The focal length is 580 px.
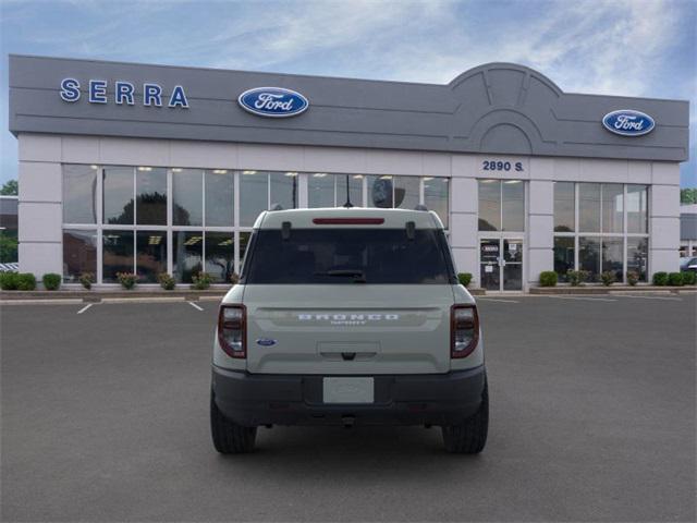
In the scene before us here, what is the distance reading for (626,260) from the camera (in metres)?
26.4

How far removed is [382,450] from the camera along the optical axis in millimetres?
4758

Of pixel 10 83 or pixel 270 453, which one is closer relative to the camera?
pixel 270 453

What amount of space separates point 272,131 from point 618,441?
19493 millimetres

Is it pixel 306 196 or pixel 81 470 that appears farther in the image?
pixel 306 196

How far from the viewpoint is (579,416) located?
5.77 m

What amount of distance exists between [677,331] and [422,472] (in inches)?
395

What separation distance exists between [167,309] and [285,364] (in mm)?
13757

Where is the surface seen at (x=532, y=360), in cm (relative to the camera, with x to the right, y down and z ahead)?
(280, 150, 877)

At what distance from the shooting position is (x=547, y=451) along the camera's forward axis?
185 inches

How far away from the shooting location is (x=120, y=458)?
458 cm

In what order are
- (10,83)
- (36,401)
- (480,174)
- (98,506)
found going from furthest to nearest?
(480,174) → (10,83) → (36,401) → (98,506)

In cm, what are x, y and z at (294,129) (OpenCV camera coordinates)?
(-213, -523, 2273)

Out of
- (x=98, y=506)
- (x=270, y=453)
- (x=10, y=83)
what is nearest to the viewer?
(x=98, y=506)

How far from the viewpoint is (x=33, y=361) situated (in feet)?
28.7

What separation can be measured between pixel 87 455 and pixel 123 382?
2756 mm

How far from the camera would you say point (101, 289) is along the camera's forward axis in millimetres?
21031

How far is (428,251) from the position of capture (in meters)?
4.23

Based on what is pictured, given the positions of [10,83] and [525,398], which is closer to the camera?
[525,398]

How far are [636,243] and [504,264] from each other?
22.3 feet

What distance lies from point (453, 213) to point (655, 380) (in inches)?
676

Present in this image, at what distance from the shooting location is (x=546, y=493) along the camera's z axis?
3893mm

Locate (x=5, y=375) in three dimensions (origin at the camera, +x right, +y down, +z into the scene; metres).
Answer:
(-4.60, 1.53, 7.72)
